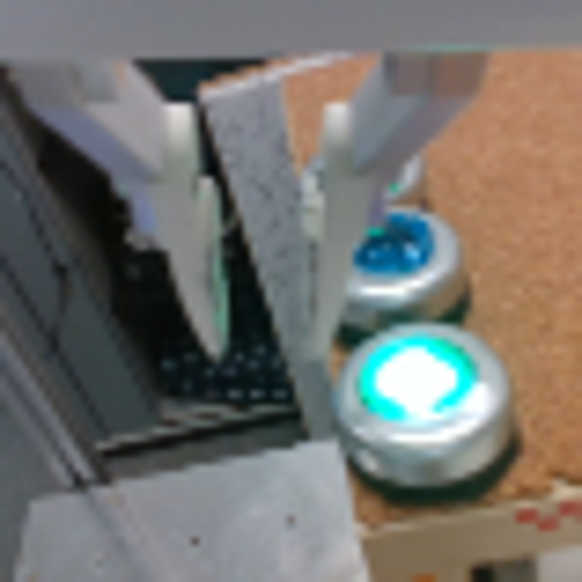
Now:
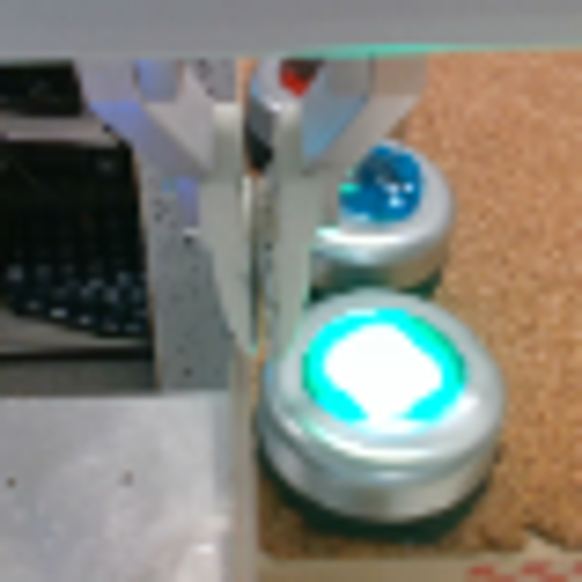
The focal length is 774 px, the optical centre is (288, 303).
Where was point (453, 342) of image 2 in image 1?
[465, 350]
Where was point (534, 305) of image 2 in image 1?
[548, 310]
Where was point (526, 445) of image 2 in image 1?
[547, 418]
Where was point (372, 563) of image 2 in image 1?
[438, 519]
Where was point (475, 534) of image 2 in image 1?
[511, 487]
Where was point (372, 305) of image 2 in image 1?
[405, 335]
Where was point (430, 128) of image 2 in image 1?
[455, 184]
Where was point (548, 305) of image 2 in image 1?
[560, 308]
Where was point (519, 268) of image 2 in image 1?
[533, 284]
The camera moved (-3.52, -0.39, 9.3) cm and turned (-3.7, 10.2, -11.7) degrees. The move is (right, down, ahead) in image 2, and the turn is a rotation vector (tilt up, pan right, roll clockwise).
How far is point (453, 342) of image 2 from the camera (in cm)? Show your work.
In image 1: (465, 350)
Lens distortion: small
With the camera's turn undone = (465, 350) rotated by (3.7, -10.2, 11.7) degrees = (317, 320)
Parallax in x = 317 − 453 = -136 px
Pixels from centre = 317 − 288 = 29 px
Depth = (focal length × move right − pixels from centre × move ahead) / parallax = (774 × (-3.52) − 29 × 9.3) / (-136) = (-2724.48 − 269.7) / (-136) = -2994.18 / (-136) = 22.0 cm
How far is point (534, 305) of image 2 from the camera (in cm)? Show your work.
In image 1: (548, 310)
Lens distortion: small
With the camera's turn undone = (548, 310) rotated by (3.7, -10.2, 11.7) degrees = (401, 298)
Parallax in x = 401 − 534 = -133 px
Pixels from centre = 401 − 288 = 113 px
Depth = (focal length × move right − pixels from centre × move ahead) / parallax = (774 × (-3.52) − 113 × 9.3) / (-133) = (-2724.48 − 1050.9) / (-133) = -3775.38 / (-133) = 28.4 cm
